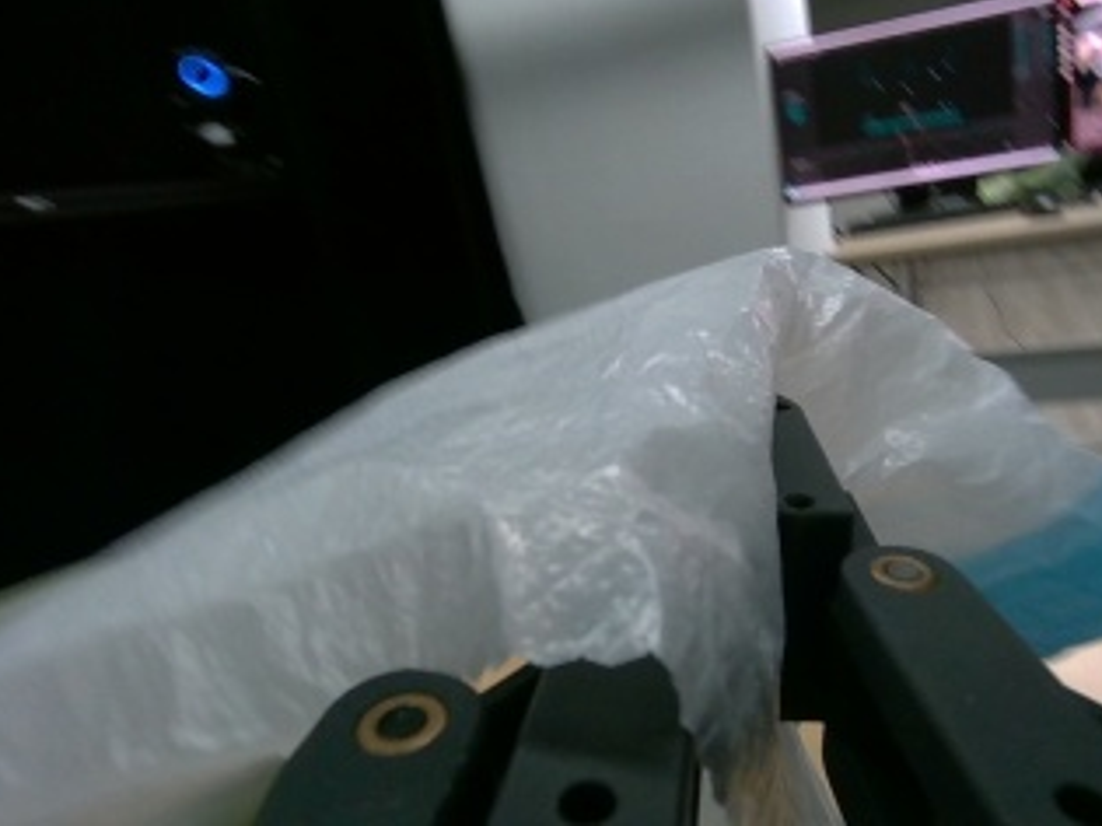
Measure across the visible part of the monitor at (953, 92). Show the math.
Actual span ~ 59.2 cm
Endpoints: (775, 128), (1053, 73)
Apparent span = sqrt((1053 - 775)**2 + (128 - 73)**2) = 283 px
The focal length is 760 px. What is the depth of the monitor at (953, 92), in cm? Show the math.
Depth = focal length * actual span / apparent span = 760 * 59.2 / 283 = 159.0 cm
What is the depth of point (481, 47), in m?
1.798
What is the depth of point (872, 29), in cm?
164.9
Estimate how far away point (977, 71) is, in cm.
163.2
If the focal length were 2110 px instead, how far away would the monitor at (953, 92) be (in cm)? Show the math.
Depth = focal length * actual span / apparent span = 2110 * 59.2 / 283 = 441.4 cm
